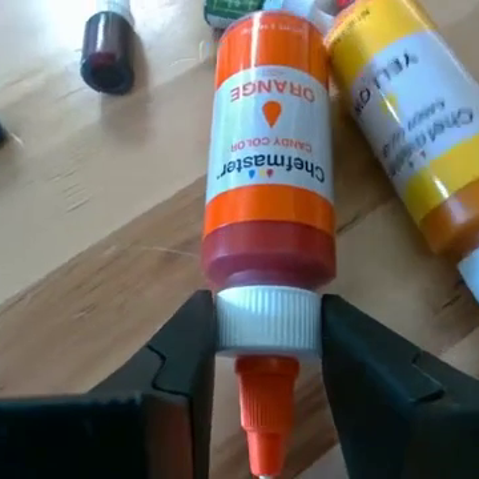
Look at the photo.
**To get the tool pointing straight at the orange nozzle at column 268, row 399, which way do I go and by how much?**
0.4 cm to the left; 1.0 cm down

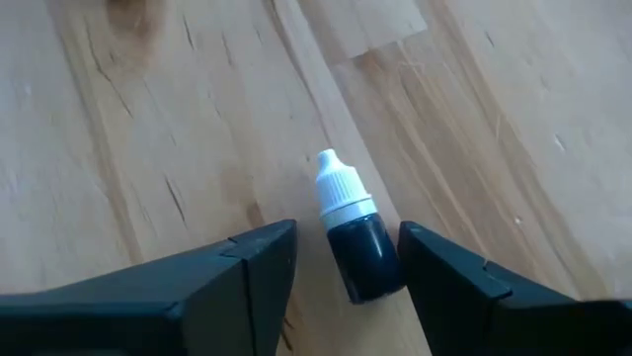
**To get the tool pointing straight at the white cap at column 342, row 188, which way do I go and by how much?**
0.5 cm to the left; 2.0 cm up

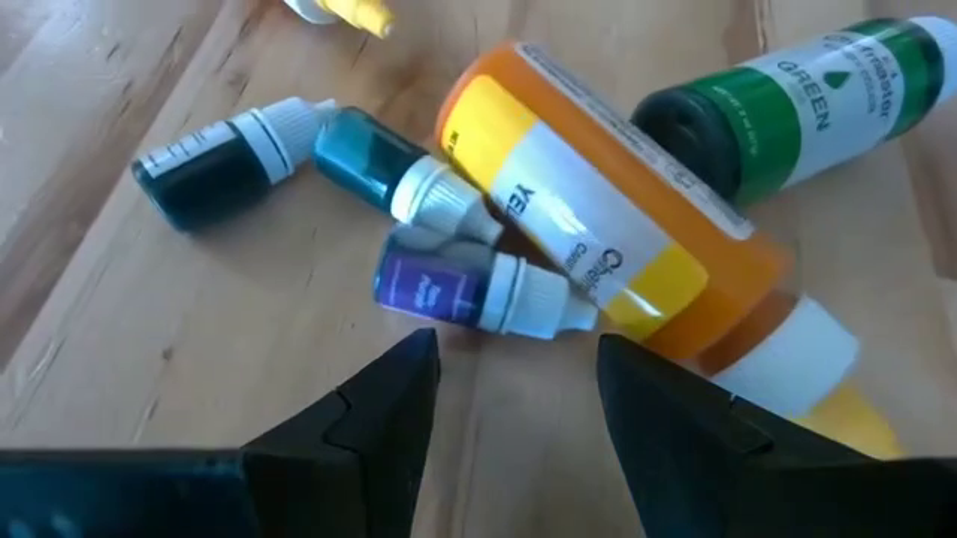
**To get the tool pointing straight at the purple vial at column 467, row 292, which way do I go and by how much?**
1.3 cm to the left; 1.7 cm up

